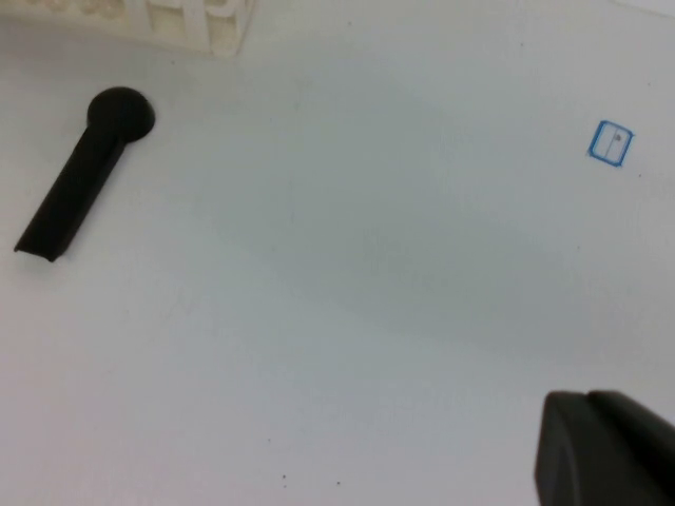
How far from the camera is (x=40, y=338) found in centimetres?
36.7

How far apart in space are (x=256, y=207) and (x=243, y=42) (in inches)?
5.97

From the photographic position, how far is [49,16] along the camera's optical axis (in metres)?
0.48

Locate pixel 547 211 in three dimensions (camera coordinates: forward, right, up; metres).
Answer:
(0.450, 0.154, 0.035)

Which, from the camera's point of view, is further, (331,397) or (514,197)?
(514,197)

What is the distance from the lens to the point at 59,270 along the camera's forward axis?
388mm

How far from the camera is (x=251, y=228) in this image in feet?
1.37

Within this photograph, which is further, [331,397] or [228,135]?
[228,135]

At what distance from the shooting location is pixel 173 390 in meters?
0.36

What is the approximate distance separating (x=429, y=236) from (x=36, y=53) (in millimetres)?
314

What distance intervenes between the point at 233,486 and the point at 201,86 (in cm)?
28.4

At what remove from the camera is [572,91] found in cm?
50.8

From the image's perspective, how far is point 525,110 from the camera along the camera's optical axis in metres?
0.49

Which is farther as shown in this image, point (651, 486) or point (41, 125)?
point (41, 125)

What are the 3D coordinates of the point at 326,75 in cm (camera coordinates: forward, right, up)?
(49.0, -0.2, 14.3)

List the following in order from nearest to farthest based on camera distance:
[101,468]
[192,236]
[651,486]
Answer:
[651,486] → [101,468] → [192,236]

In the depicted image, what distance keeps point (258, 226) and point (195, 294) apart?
0.207ft

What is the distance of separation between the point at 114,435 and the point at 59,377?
46 millimetres

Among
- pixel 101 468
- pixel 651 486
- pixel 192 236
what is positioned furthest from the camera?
pixel 192 236

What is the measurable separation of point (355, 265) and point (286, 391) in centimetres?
9.6

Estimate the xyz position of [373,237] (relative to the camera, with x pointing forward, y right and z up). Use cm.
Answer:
(42.5, 3.0, 1.6)

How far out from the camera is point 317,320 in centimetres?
39.2

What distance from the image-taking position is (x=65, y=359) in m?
0.36
